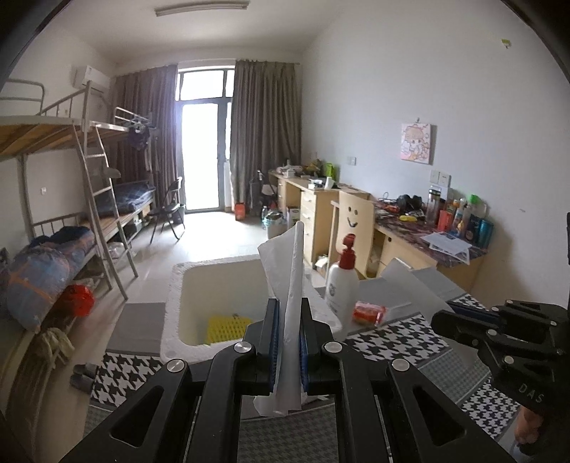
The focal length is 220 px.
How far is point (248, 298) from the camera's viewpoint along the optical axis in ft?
1.071

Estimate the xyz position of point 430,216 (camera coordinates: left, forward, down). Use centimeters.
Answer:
(-85.4, 108.9, -18.5)

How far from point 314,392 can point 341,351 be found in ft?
0.064

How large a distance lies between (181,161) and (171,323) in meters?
3.697

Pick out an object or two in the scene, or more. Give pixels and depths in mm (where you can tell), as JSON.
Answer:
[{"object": "pale floor", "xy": [214, 242], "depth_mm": 2551}, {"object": "bright glass door", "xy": [201, 149]}]

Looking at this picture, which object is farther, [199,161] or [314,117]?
[199,161]

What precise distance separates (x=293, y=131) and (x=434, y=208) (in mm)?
2976

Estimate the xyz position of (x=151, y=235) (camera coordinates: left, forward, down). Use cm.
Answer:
(183.0, 258.6, -16.4)

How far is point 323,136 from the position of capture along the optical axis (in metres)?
2.639

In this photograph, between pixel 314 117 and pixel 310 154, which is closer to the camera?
pixel 314 117

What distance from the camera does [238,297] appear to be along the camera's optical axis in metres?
0.321

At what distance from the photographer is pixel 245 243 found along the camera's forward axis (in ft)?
8.353

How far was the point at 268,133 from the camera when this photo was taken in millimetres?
3273

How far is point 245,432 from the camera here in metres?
0.208

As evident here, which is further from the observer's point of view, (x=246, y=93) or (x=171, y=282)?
(x=246, y=93)

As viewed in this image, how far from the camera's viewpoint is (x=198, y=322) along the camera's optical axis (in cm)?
29.9

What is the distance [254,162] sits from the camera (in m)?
3.401

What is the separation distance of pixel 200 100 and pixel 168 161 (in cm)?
118.0
